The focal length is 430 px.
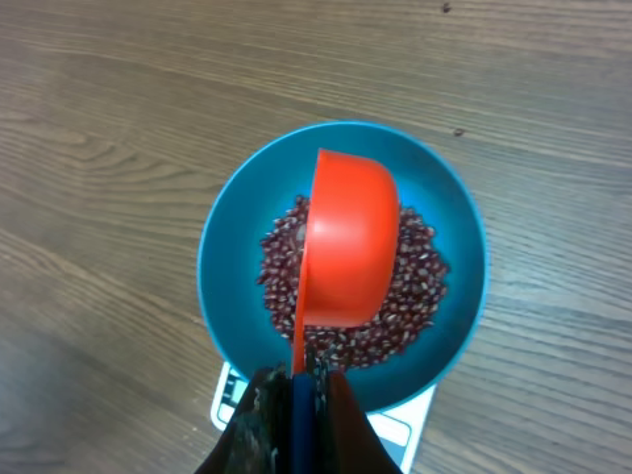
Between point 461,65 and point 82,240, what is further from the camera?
point 82,240

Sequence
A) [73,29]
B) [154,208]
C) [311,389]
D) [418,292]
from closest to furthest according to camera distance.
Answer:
[311,389] < [418,292] < [154,208] < [73,29]

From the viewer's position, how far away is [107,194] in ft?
1.370

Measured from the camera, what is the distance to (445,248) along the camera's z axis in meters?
0.277

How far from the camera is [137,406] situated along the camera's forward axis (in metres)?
0.368

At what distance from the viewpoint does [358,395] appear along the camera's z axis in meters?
0.247

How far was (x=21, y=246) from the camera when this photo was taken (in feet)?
1.427

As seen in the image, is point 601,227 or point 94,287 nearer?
point 601,227

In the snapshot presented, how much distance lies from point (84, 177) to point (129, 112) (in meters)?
0.080

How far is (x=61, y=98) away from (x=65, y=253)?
6.88 inches

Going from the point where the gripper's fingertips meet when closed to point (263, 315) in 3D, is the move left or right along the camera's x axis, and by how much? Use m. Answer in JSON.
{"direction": "left", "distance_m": 0.036}

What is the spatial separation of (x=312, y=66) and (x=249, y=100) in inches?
2.58

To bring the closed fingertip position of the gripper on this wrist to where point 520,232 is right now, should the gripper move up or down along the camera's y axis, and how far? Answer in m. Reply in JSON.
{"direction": "up", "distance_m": 0.038}

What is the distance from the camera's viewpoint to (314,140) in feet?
0.870

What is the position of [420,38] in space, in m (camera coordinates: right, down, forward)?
(0.089, -0.168, 0.360)

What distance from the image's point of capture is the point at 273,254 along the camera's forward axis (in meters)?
0.305

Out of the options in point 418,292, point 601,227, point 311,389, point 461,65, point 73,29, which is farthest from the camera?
point 73,29

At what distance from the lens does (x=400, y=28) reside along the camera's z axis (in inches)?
14.43

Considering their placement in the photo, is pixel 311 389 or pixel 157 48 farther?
pixel 157 48

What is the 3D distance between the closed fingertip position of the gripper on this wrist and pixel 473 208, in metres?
0.159

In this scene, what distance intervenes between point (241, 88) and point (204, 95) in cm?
3.9

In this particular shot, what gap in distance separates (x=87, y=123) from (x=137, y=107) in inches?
2.42

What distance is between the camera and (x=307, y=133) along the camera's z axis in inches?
10.20

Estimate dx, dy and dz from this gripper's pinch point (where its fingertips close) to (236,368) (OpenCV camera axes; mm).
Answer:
(-45, 40, 148)

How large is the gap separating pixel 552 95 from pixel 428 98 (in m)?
0.091

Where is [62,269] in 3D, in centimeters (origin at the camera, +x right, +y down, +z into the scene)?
(-24.9, 3.2, 41.6)

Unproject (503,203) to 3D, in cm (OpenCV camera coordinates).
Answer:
(14.0, -2.5, 31.8)
